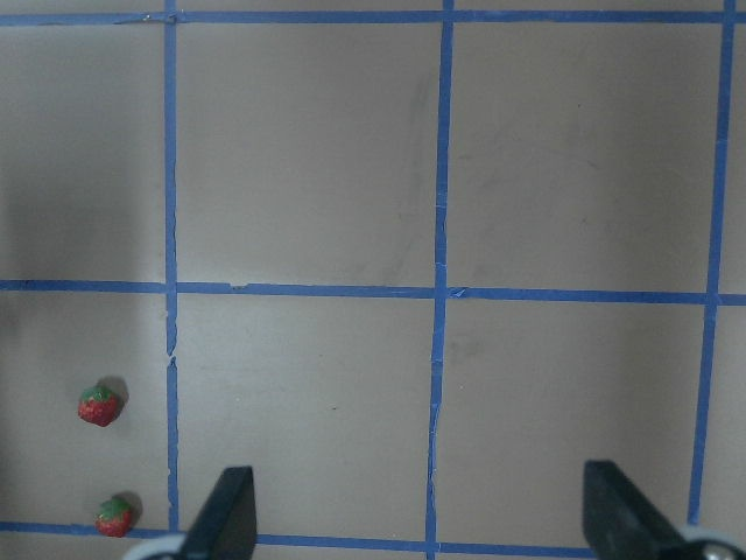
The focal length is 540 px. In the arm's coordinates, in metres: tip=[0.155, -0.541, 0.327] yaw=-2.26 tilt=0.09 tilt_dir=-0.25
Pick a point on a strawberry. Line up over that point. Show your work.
Strawberry: pixel (99, 405)
Going straight down, the gripper lands at: (407, 337)
Offset right in the picture ≈ -0.272 m
Offset up in the picture ≈ -0.050 m
Picture right, in the arm's axes = (cos(yaw), sin(yaw)) = (cos(-2.26), sin(-2.26)) = (-0.636, -0.772)
Picture up, in the arm's axes = (-sin(yaw), cos(yaw)) = (0.772, -0.636)
Move = offset right × picture right + offset up × picture up = -0.272 × (-0.636, -0.772) + (-0.050) × (0.772, -0.636) = (0.134, 0.242) m
New position = tip + move = (0.155, -0.541) + (0.134, 0.242) = (0.289, -0.299) m
Length of the move = √(0.134² + 0.242²) = 0.277 m
Already lined up (within 0.02 m)? 0.277 ≥ 0.02, so no
